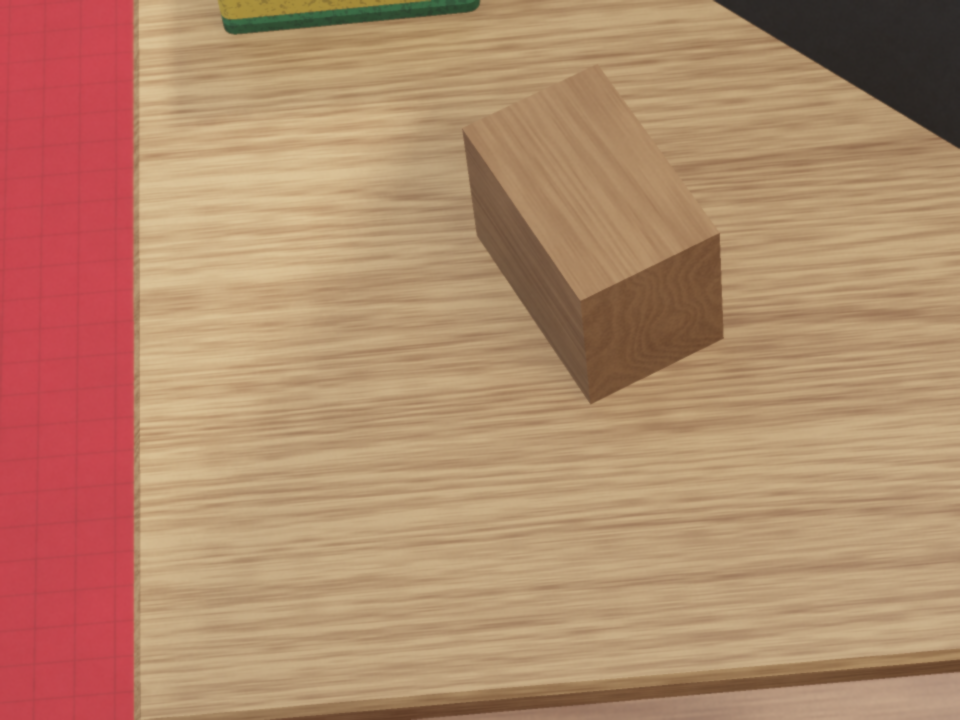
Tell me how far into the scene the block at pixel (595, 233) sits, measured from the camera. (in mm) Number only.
891
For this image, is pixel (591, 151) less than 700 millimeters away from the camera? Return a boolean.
False
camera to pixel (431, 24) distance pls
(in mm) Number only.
994
